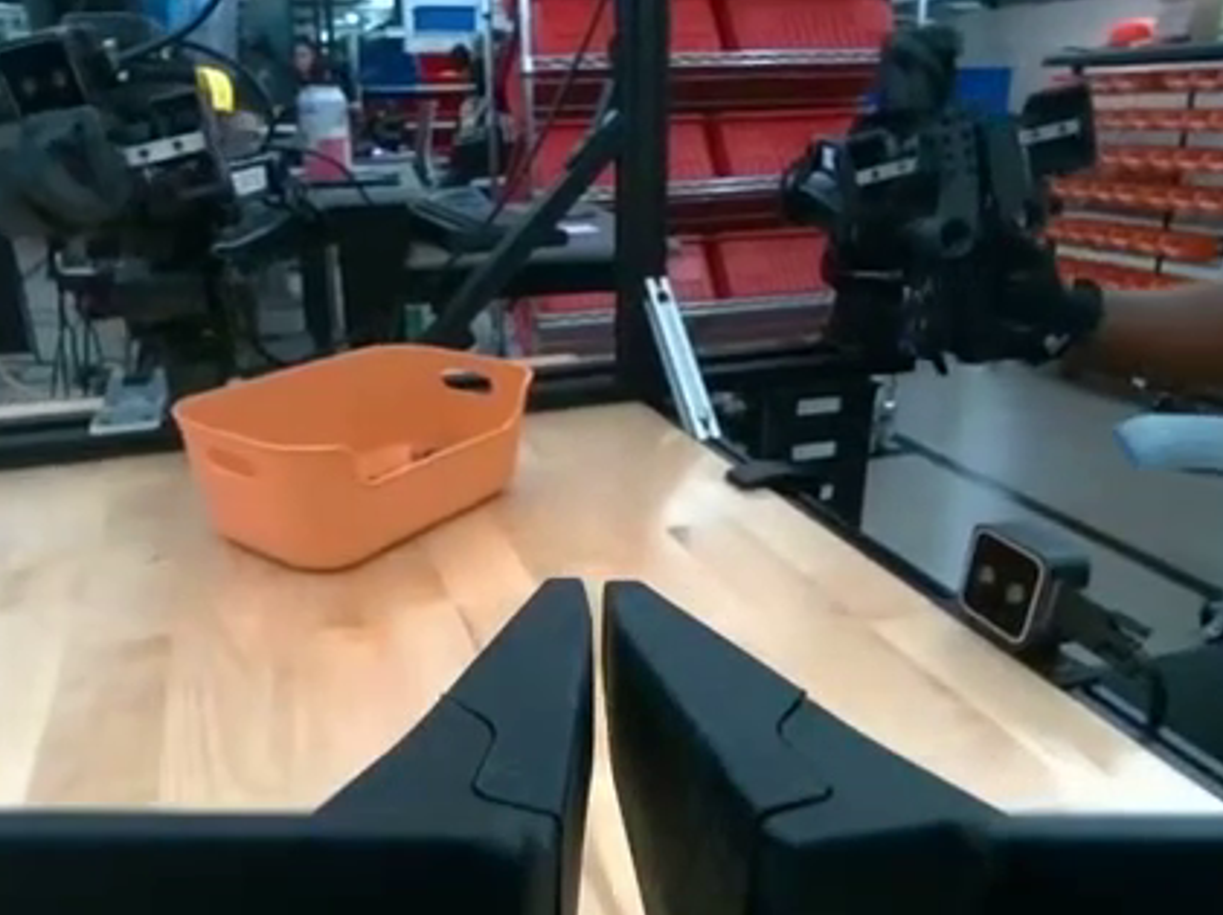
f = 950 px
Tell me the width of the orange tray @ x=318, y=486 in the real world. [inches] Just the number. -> 8.3
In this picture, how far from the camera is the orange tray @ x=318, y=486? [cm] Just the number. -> 50.0
